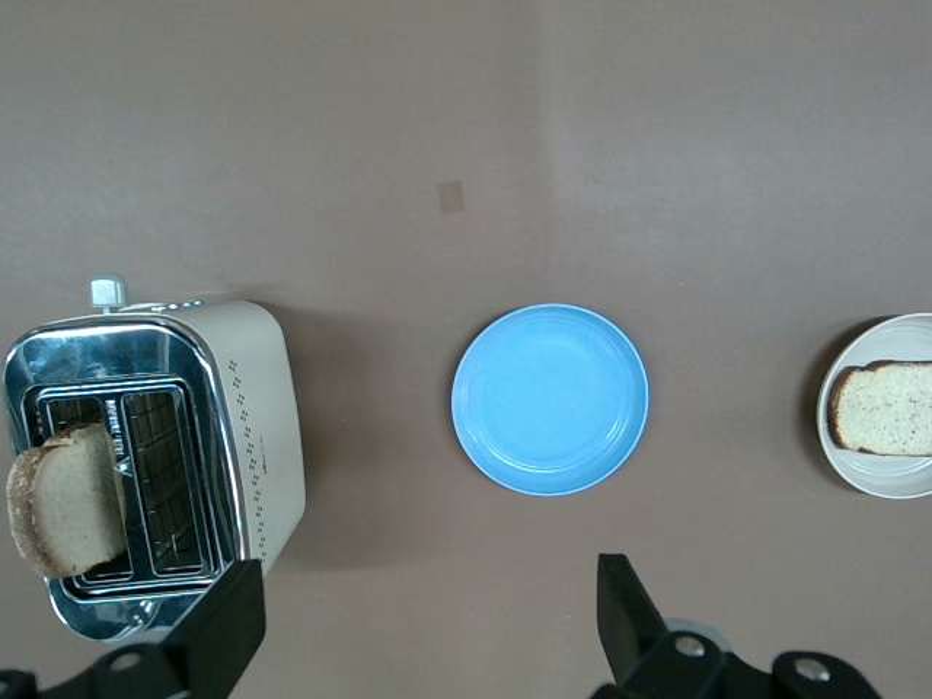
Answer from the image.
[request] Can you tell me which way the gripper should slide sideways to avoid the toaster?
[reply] right
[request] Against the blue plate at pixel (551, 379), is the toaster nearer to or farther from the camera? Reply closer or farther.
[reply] closer
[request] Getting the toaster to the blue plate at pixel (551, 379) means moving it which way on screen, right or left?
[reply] right
